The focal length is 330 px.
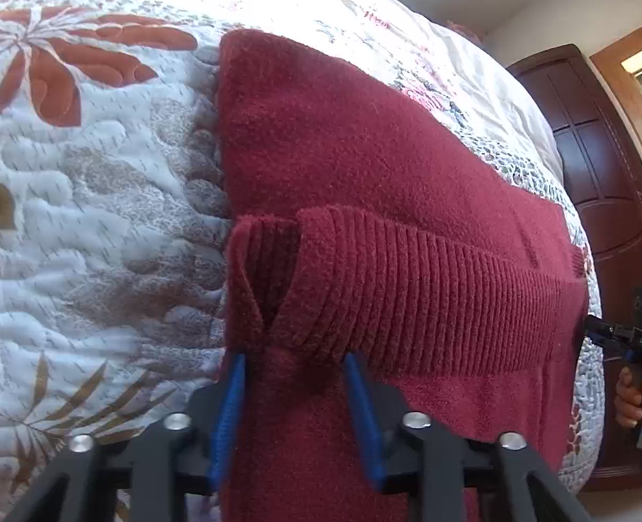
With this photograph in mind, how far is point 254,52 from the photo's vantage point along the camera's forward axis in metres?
0.151

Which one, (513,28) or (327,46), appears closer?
(327,46)

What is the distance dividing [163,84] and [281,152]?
0.077 metres

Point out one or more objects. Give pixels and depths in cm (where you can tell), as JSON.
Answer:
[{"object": "quilted bedspread", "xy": [27, 187], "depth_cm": 9.8}, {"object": "ribbed sleeve", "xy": [430, 294], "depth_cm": 14.1}, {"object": "dark wooden door", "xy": [619, 208]}, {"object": "dark red knitted sweater", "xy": [381, 166], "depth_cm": 15.7}]

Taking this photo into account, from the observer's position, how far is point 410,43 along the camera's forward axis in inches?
30.91

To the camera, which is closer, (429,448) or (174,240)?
(429,448)

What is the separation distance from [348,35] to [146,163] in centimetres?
75.8

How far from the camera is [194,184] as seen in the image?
0.486 feet

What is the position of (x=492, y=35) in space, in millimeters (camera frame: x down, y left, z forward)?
(-1342, -1047, 1431)

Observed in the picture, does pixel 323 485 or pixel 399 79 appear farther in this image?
pixel 399 79

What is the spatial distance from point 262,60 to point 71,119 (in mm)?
102

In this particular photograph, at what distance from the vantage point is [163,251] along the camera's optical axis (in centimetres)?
13.1

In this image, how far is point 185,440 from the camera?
66mm

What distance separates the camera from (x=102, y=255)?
0.115 metres

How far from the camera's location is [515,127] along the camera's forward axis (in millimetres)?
875

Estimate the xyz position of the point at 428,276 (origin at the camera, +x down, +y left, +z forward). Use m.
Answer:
(0.006, -0.047, 0.138)

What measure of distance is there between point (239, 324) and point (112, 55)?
15.9 cm

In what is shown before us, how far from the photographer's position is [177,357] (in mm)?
128
